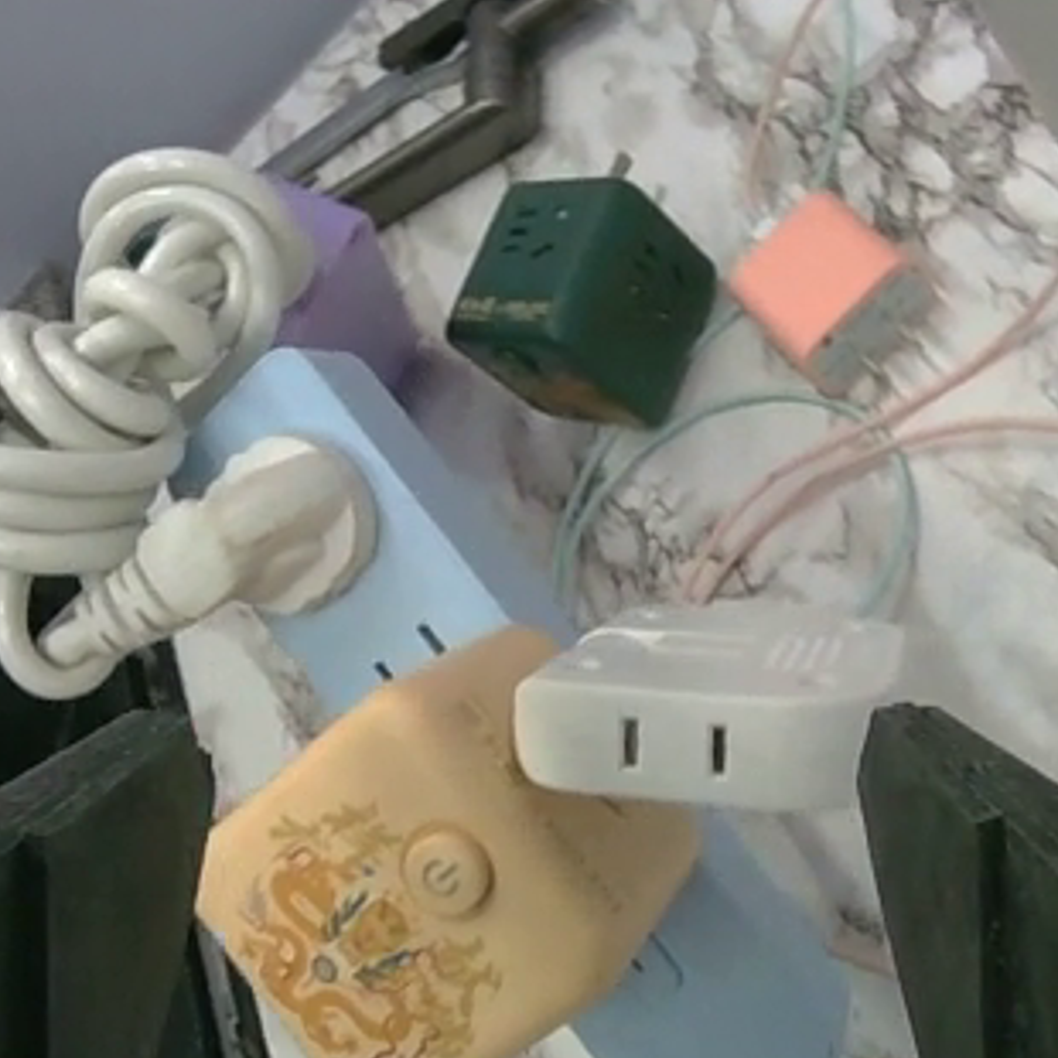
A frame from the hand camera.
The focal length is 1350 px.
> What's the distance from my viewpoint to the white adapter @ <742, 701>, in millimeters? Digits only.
183
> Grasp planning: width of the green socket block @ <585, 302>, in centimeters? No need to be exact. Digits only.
7
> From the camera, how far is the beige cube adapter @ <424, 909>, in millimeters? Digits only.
197
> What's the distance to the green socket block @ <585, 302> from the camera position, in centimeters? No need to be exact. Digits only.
39
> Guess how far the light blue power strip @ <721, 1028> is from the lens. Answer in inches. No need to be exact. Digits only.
10
